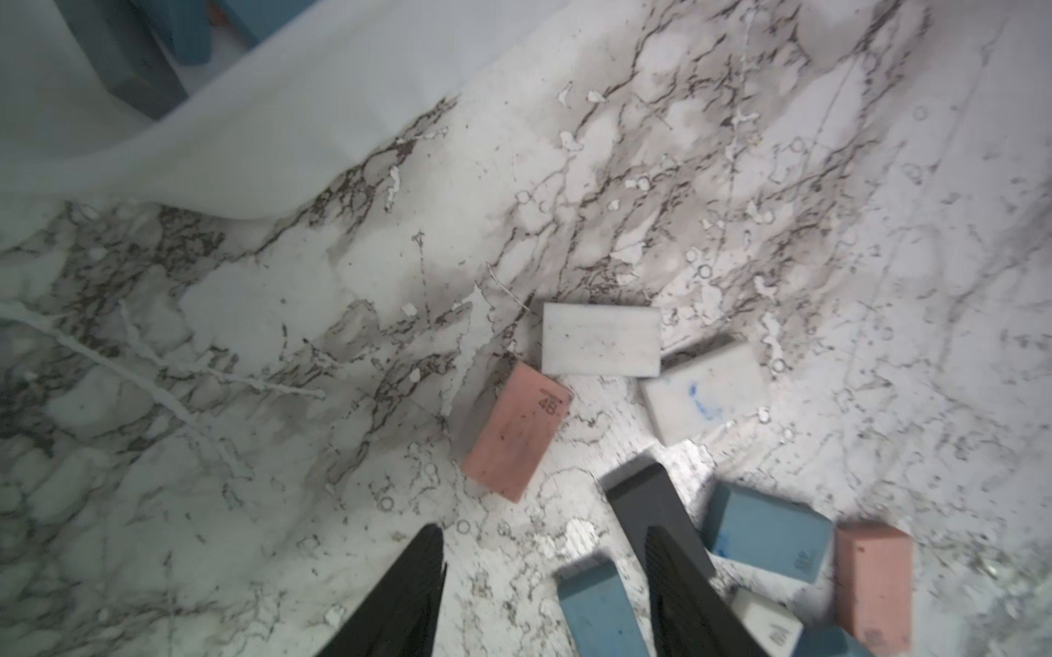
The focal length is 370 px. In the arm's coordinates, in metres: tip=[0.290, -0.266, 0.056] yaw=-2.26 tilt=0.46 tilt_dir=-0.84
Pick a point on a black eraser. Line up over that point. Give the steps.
Black eraser: at (649, 506)
Spot straight below the gripper: (530, 482)
Offset right in the picture ≈ 0.044 m
Offset up in the picture ≈ -0.009 m
Picture right, in the arm's axes = (cos(yaw), sin(yaw)) = (cos(-2.26), sin(-2.26)) = (-0.636, -0.772)
Picture up, in the arm's axes = (-sin(yaw), cos(yaw)) = (0.772, -0.636)
Move = offset right · picture right + offset up · picture up = 0.044 · (-0.636, -0.772) + (-0.009) · (0.772, -0.636) = (-0.035, -0.028) m
Goal = tip + move = (0.290, -0.266) + (-0.035, -0.028) = (0.255, -0.294) m
Distance to move = √((-0.035)² + (-0.028)²) = 0.045 m
Already lined up (within 0.02 m)? 0.045 ≥ 0.02, so no
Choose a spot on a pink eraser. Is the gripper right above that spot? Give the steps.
Pink eraser: at (515, 432)
Spot straight below the gripper: (530, 482)
Offset right in the picture ≈ -0.005 m
Offset up in the picture ≈ 0.018 m
Picture right, in the arm's axes = (cos(yaw), sin(yaw)) = (cos(-2.26), sin(-2.26)) = (-0.636, -0.772)
Picture up, in the arm's axes = (-sin(yaw), cos(yaw)) = (0.772, -0.636)
Move = offset right · picture right + offset up · picture up = -0.005 · (-0.636, -0.772) + 0.018 · (0.772, -0.636) = (0.017, -0.008) m
Goal = tip + move = (0.290, -0.266) + (0.017, -0.008) = (0.307, -0.274) m
Distance to move = √(0.017² + (-0.008)²) = 0.019 m
Lined up (within 0.02 m)? 0.019 < 0.02, so yes
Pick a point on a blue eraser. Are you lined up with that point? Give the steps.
Blue eraser: at (598, 608)
Spot straight below the gripper: (530, 482)
Offset right in the picture ≈ 0.025 m
Offset up in the picture ≈ -0.044 m
Picture right, in the arm's axes = (cos(yaw), sin(yaw)) = (cos(-2.26), sin(-2.26)) = (-0.636, -0.772)
Picture up, in the arm's axes = (-sin(yaw), cos(yaw)) = (0.772, -0.636)
Move = offset right · picture right + offset up · picture up = 0.025 · (-0.636, -0.772) + (-0.044) · (0.772, -0.636) = (-0.050, 0.009) m
Goal = tip + move = (0.290, -0.266) + (-0.050, 0.009) = (0.240, -0.257) m
Distance to move = √((-0.050)² + 0.009²) = 0.051 m
Lined up (within 0.02 m)? 0.051 ≥ 0.02, so no
